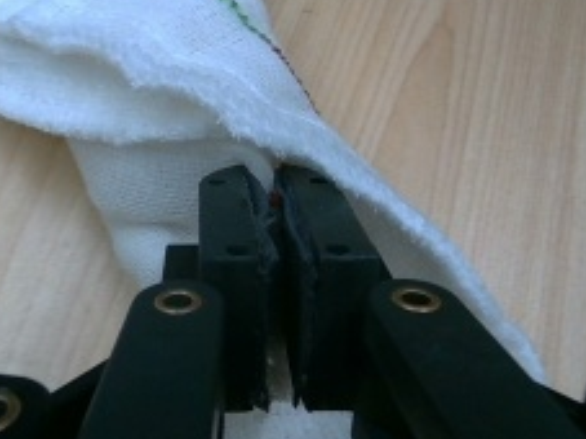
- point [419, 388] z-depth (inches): 2.5
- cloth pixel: [117, 37]
